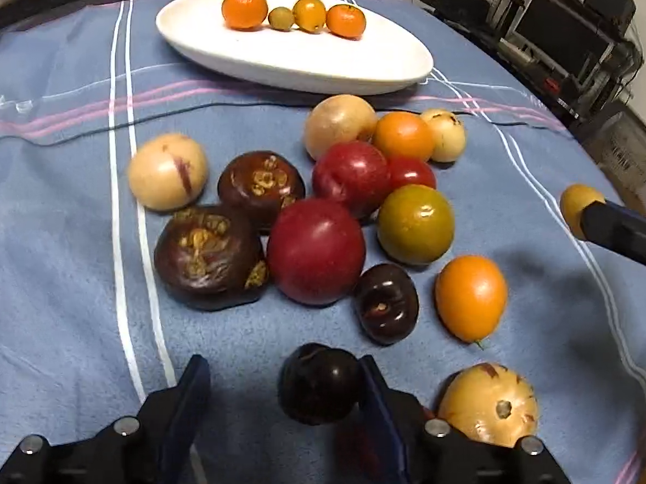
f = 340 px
Prompt: Is the breadth of the dark fruit @ (211,263) smaller than 1.7 cm?
Response: no

Prompt: Estimate how far from the lens the orange @ (470,286) is.
Response: around 12.8 cm

Prompt: Range to the white oval plate?
Response: around 27.4 cm

